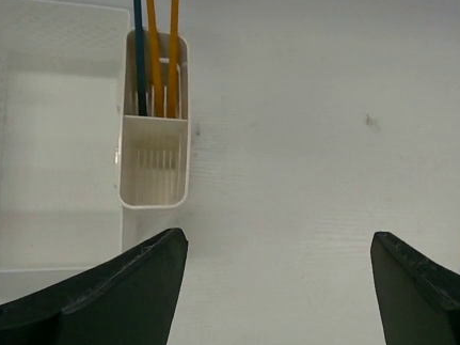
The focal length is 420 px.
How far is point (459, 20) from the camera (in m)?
0.526
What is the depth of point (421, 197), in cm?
47.5
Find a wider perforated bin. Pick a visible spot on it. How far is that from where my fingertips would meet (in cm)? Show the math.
Where the fingertips would meet: at (278, 238), depth ≈ 14.9 cm
Wider perforated bin: at (40, 64), depth ≈ 38.8 cm
Forward = object depth − fingertip depth = 38.8 − 14.9 = 23.9 cm
Right of the fingertips ≈ -23.3 cm
Down from the fingertips ≈ -13.6 cm
Total distance = √(forward² + right² + down²) = √(23.9² + (-23.3)² + (-13.6)²) = 36.0 cm
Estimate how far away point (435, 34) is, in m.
0.513
